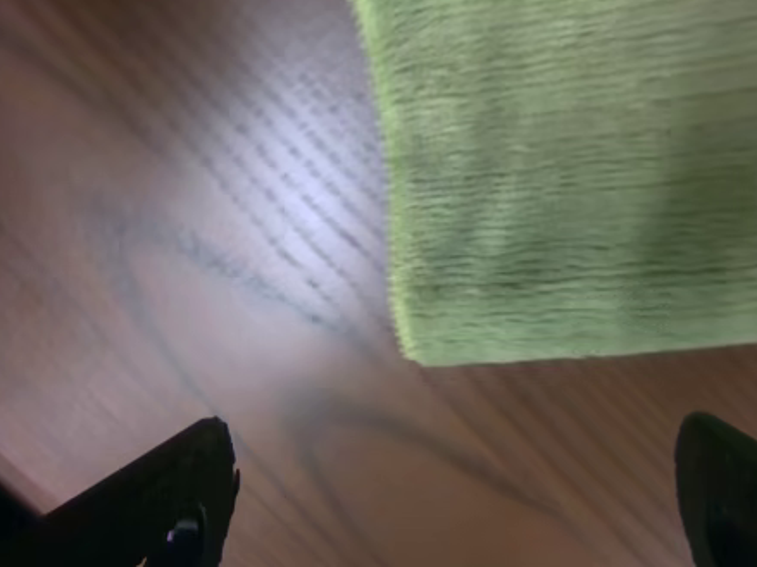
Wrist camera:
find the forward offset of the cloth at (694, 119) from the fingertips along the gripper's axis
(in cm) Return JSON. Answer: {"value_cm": 6.9}
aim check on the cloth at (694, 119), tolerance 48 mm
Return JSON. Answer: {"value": false}
